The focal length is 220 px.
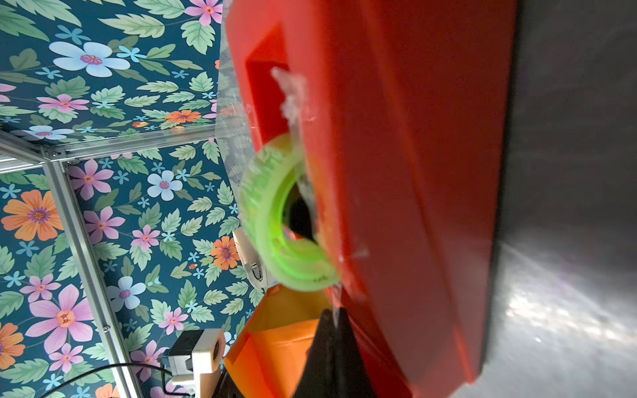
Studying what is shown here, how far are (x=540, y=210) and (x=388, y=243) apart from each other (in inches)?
2.20

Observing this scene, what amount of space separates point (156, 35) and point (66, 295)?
0.673 m

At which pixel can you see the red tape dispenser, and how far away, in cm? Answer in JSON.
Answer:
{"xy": [413, 172], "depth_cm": 5.6}

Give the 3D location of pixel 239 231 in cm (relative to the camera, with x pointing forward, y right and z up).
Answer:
(62.6, -24.8, -9.9)

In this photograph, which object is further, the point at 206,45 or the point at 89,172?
the point at 89,172

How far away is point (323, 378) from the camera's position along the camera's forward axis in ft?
0.204

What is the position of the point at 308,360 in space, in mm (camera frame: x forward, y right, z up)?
(69, -6, -48)

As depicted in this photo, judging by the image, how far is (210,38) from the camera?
1.279ft

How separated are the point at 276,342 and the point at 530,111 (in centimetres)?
20.0

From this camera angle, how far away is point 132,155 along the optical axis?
679 millimetres

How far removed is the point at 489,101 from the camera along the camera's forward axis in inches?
2.54

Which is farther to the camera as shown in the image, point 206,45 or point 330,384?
point 206,45

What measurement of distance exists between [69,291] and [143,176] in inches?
12.77

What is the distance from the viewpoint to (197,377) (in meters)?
0.241

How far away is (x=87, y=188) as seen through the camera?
625mm

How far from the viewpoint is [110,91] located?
44.6 centimetres

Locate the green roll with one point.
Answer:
(275, 213)

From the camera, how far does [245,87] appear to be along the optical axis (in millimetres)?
73

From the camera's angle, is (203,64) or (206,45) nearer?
(206,45)
